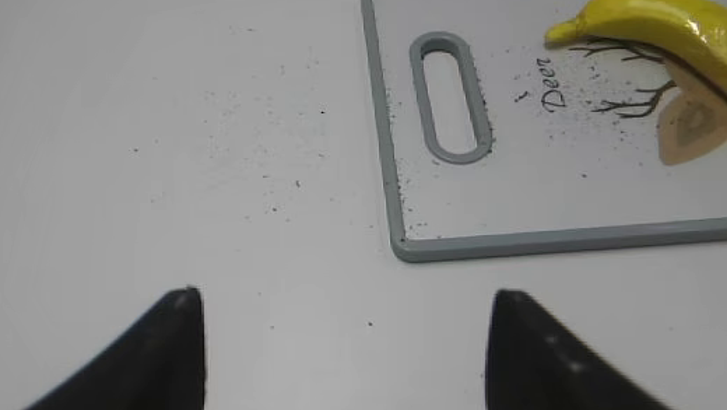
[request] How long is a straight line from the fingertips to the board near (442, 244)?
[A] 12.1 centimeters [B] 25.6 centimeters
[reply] B
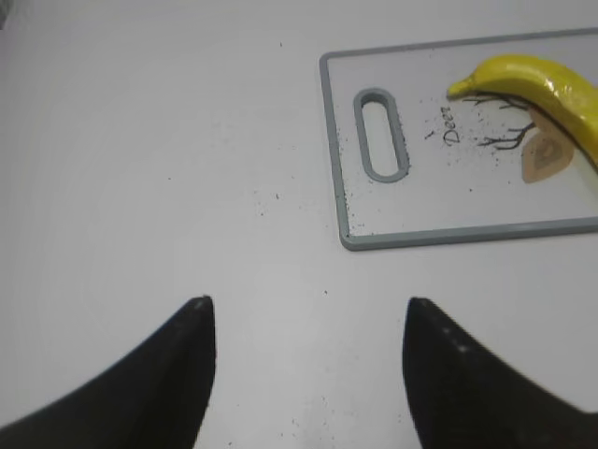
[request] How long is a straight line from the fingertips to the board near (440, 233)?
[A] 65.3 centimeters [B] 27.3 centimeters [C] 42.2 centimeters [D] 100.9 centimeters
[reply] B
